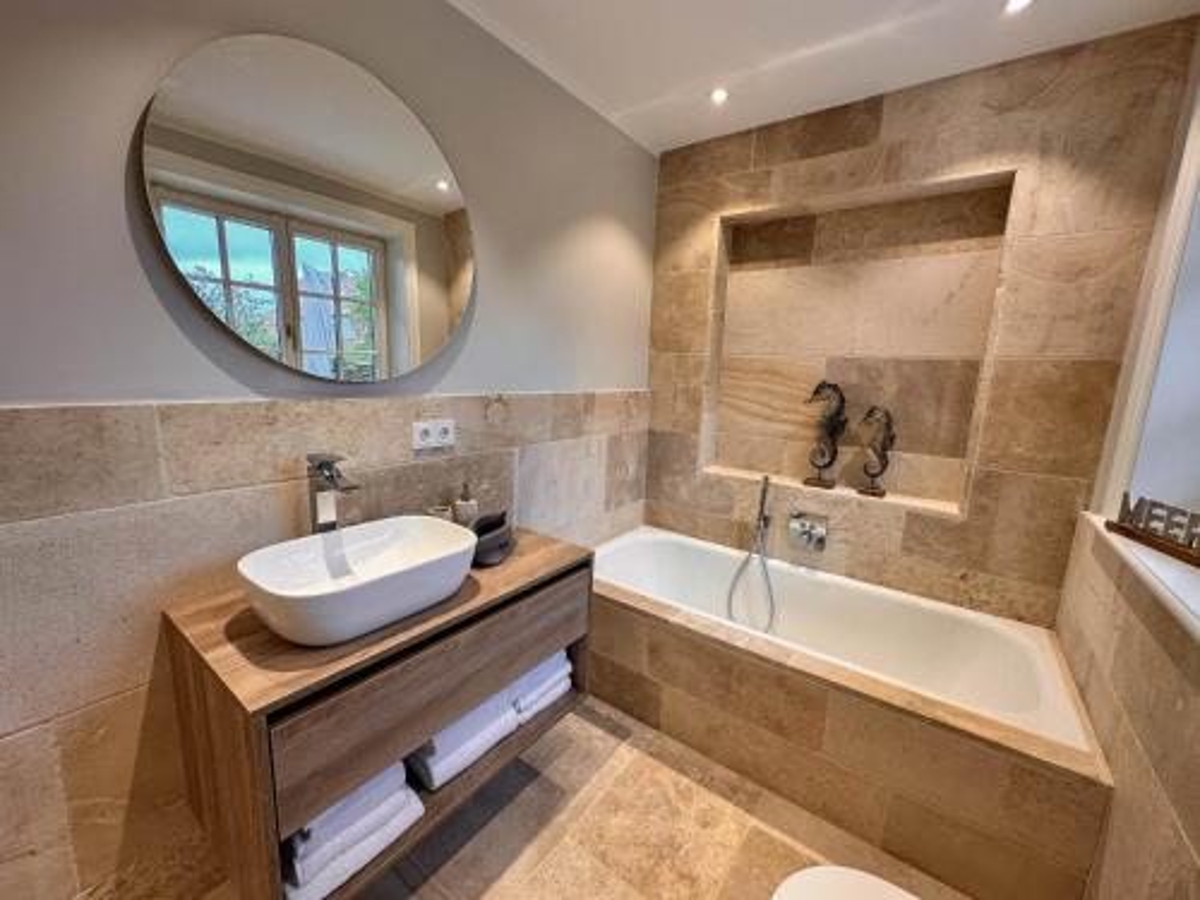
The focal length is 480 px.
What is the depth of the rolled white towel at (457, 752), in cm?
121.1
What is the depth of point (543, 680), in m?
1.43
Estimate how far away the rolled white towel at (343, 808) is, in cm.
102.3
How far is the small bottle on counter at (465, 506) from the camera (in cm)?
150.8
